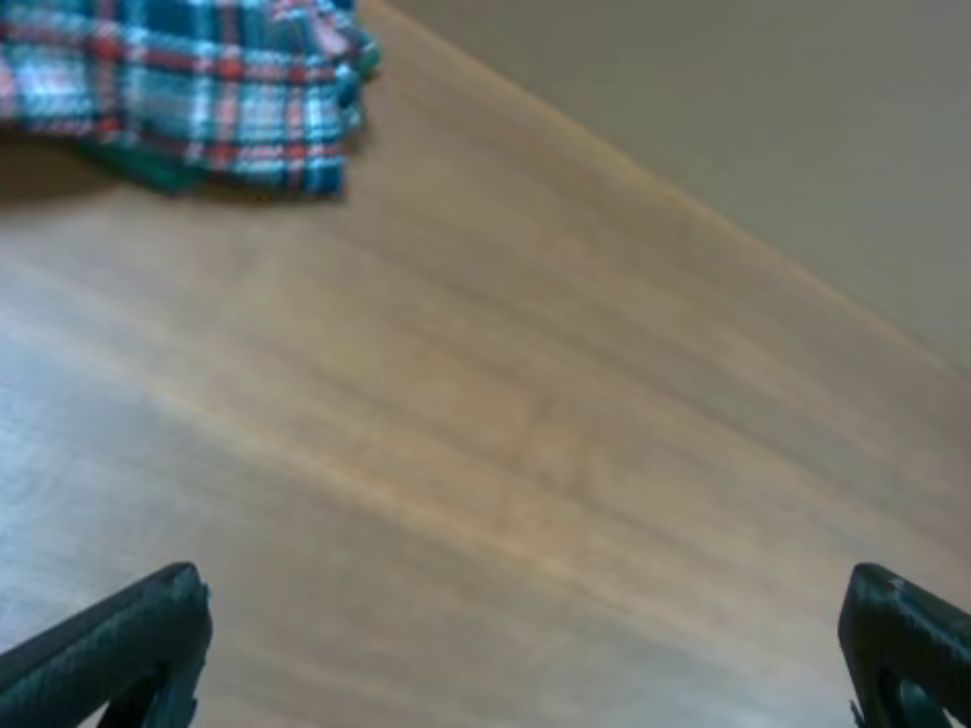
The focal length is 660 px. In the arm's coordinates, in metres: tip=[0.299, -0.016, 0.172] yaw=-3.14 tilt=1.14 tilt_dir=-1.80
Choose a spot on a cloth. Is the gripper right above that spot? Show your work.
Cloth: at (213, 81)
Going straight down, the gripper lands: below the image
Error right in the image ≈ -0.099 m
Error up in the image ≈ 0.247 m
Image right, in the arm's axes = (cos(yaw), sin(yaw)) = (cos(-3.14), sin(-3.14)) = (-1.000, -0.002)
Image up, in the arm's axes = (-sin(yaw), cos(yaw)) = (0.002, -1.000)
Move = error right × image right + error up × image up = -0.099 × (-1.000, -0.002) + 0.247 × (0.002, -1.000) = (0.099, -0.247) m
New position = tip + move = (0.299, -0.016) + (0.099, -0.247) = (0.398, -0.263) m
Length of the move = √(0.099² + (-0.247)²) = 0.266 m
Lined up (within 0.02 m)? 0.266 ≥ 0.02, so no
